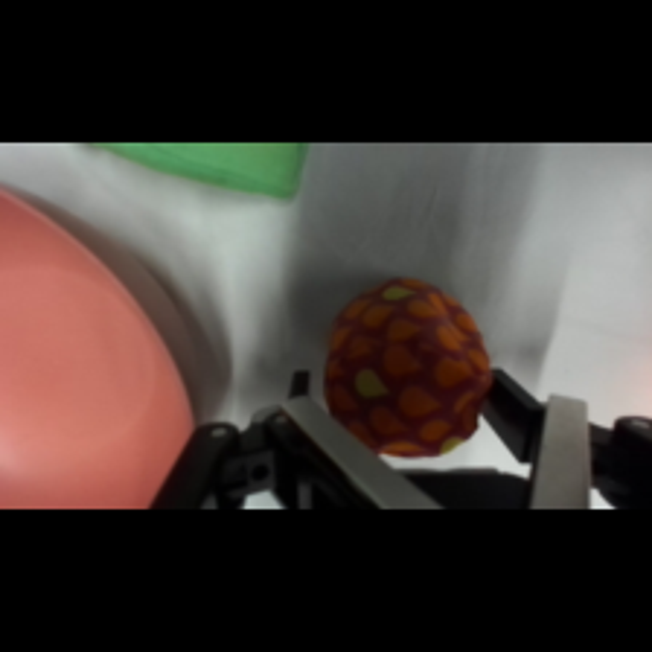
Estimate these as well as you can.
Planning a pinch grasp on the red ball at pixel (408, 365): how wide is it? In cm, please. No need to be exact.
Probably around 6 cm.
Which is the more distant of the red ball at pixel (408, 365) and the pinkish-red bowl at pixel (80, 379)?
The pinkish-red bowl is further.
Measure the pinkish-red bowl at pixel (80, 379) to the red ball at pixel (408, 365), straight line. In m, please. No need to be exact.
Close to 0.16 m.
